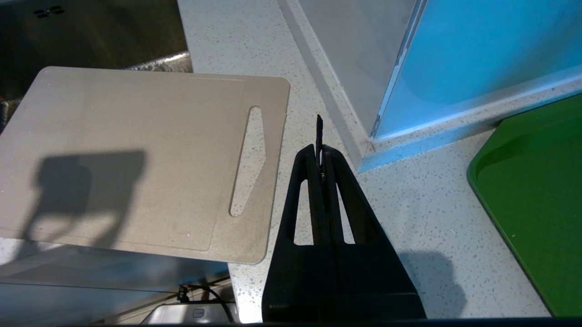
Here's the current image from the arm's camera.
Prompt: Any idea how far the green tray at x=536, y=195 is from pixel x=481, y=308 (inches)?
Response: 5.8 inches

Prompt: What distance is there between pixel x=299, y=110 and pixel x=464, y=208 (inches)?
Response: 9.1 inches

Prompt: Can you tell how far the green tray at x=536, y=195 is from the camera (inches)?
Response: 13.0 inches

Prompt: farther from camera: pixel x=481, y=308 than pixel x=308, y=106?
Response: no

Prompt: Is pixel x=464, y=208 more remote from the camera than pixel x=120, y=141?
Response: no

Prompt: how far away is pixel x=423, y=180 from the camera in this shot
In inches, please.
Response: 13.7 inches

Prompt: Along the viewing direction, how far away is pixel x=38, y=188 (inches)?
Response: 14.1 inches

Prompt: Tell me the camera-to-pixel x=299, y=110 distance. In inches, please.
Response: 15.6 inches

